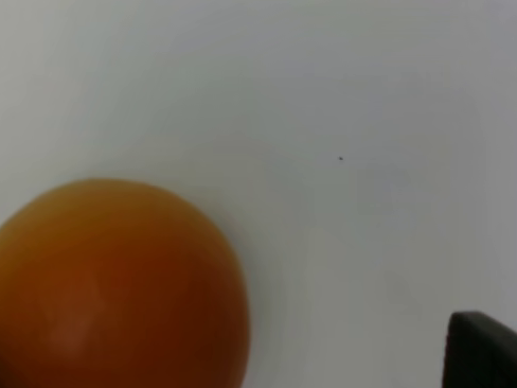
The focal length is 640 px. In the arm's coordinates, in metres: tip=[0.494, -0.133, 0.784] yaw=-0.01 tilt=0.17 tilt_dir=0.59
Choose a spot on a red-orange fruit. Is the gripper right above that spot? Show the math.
Red-orange fruit: pixel (103, 306)
Spot straight below the gripper: (198, 343)
Error right in the image: about -0.018 m
Error up in the image: about 0.009 m
Image right, in the arm's axes = (cos(yaw), sin(yaw)) = (cos(-0.01), sin(-0.01)) = (1.000, -0.010)
Image up, in the arm's axes = (-sin(yaw), cos(yaw)) = (0.010, 1.000)
Move = error right * image right + error up * image up = -0.018 * (1.000, -0.010) + 0.009 * (0.010, 1.000) = (-0.018, 0.009) m
New position = tip + move = (0.494, -0.133) + (-0.018, 0.009) = (0.476, -0.124) m
Length of the move = sqrt((-0.018)^2 + 0.009^2) = 0.02012 m
Lined up (within 0.02 m)? 0.02012 >= 0.02, so no
